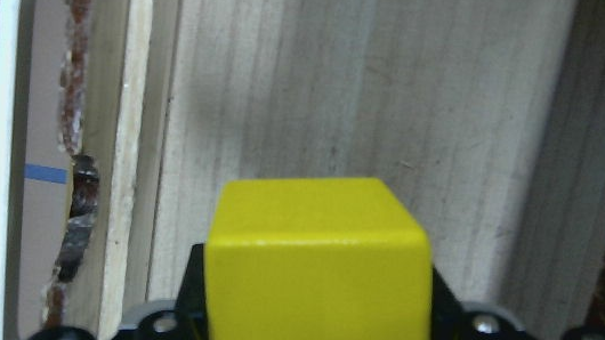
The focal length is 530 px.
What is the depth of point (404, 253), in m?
0.117
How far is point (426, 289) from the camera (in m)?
0.119
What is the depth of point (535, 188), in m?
0.218
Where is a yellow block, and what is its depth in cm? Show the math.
Pixel: (319, 267)
Endpoints: (206, 277), (430, 277)
Apparent size = 430 − 206 = 224 px
True size ≈ 5.0 cm
Distance = focal length × true size ÷ apparent size = 530 × 5.0 ÷ 224 = 11.8 cm
